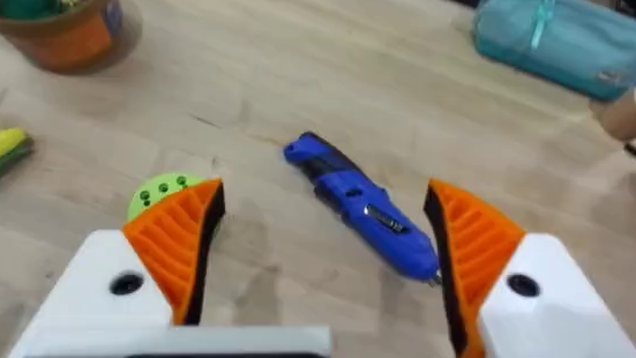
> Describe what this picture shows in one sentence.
A gripper with white and orange fingers is poised over a light wooden surface where a blue and black handheld tool lies, with a teal pouch-like item, a terracotta-coloured pot and other objects around it.
> Judging from the image, how far is the screwdriver at x=366, y=206 from the point at x=517, y=149, in centimetres? No need to be exact. Answer in JSON.
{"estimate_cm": 23}
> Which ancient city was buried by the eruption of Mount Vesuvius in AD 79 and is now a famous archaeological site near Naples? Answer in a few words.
Pompeii
> i need the depth for the point at x=574, y=135
Use centimetres. No need to be exact. Answer in JSON.
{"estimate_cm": 55}
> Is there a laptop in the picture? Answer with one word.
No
> how much behind the point at x=379, y=347 is the point at x=570, y=24
Use centimetres. No need to be exact. Answer in JSON.
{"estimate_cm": 8}
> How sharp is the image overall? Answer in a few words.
Somewhat soft and blurry
> Give me the range from the camera to the screwdriver at x=366, y=206. Use centimetres. No need to be exact. Answer in JSON.
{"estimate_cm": 43}
